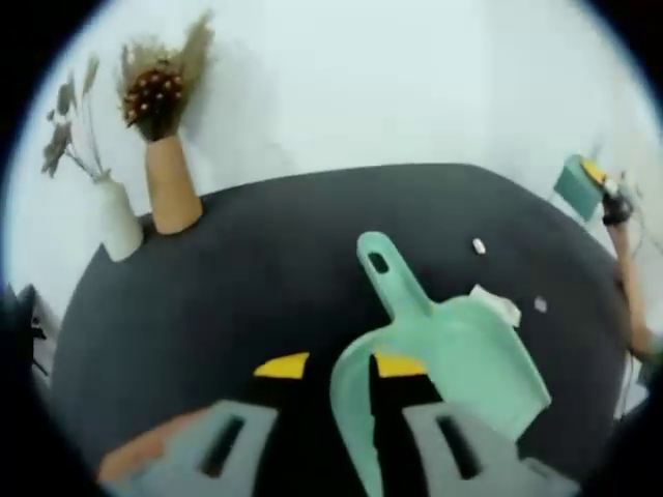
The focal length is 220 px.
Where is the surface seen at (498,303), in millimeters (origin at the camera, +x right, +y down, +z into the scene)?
(150, 51, 164)

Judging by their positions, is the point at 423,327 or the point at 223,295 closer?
the point at 423,327

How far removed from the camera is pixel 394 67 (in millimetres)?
374

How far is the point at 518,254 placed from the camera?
231 millimetres

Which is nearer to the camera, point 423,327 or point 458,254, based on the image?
point 423,327

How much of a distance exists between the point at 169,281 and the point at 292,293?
147mm

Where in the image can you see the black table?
(259,281)

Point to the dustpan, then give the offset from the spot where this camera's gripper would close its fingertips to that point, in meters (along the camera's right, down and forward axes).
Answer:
(455, 362), offset (0.074, 0.021, -0.013)

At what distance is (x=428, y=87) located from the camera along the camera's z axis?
436 millimetres

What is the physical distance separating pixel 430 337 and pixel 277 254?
6.61 inches

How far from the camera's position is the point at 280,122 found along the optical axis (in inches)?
14.62

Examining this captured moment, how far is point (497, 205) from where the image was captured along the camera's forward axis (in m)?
0.364

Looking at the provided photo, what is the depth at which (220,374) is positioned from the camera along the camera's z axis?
4.52 inches

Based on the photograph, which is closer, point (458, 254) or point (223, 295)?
point (223, 295)

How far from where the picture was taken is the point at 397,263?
16.5 cm

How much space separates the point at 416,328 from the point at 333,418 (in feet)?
0.258

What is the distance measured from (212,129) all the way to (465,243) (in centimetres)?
47.0

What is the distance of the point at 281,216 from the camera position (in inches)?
11.40

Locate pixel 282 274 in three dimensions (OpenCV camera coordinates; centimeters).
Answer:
(-5.6, 2.3, 19.8)
